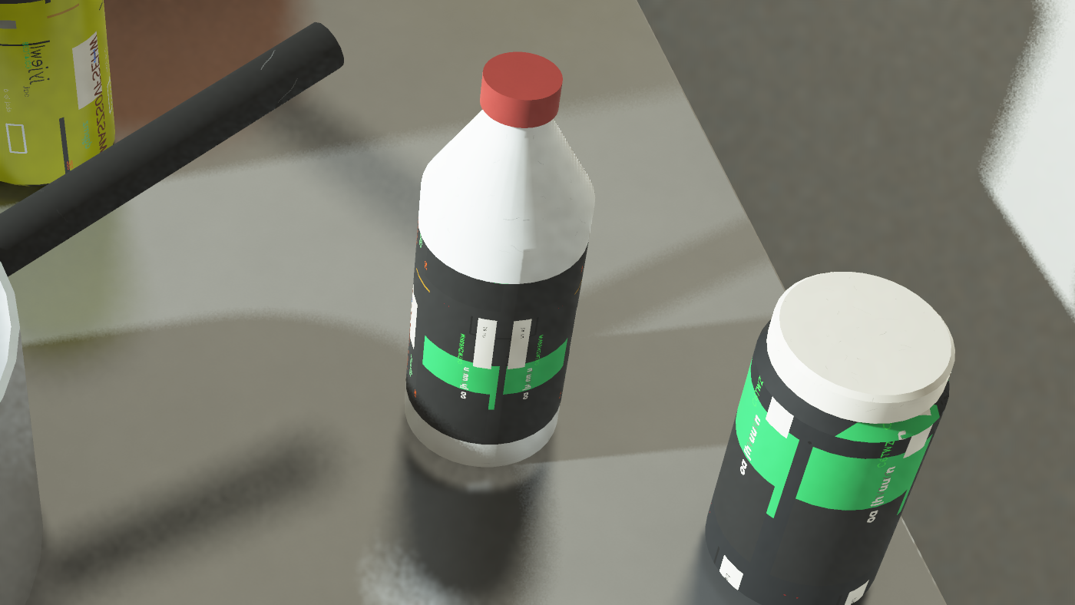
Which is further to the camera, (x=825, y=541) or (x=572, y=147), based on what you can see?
(x=572, y=147)

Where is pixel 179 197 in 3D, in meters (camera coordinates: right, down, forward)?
(-0.178, -0.052, 0.822)

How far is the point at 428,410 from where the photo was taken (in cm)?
70.7

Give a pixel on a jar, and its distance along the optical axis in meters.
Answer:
(828, 439), 0.600 meters

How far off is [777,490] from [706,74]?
100.4 cm

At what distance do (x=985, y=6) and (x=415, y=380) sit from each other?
1.856 feet

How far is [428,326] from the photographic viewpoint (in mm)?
676

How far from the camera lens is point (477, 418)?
27.39 inches

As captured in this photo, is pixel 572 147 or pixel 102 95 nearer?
pixel 102 95

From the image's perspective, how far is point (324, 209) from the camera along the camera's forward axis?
0.827m

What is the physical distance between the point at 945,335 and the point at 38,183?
0.447 m

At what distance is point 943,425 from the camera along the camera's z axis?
1.202 metres

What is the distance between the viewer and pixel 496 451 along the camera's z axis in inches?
27.99

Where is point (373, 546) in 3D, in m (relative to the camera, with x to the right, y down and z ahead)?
(-0.068, 0.101, 0.681)

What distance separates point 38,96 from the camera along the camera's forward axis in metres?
0.773

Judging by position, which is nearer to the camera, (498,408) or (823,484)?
(823,484)

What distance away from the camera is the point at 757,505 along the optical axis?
642 millimetres
